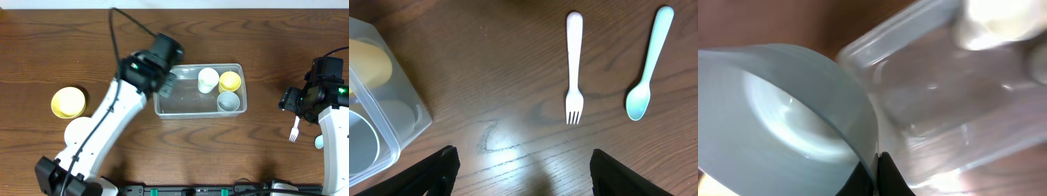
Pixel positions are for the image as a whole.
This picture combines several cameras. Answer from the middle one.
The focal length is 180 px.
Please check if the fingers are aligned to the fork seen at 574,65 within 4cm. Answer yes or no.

no

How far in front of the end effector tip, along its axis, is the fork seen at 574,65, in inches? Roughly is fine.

~7in

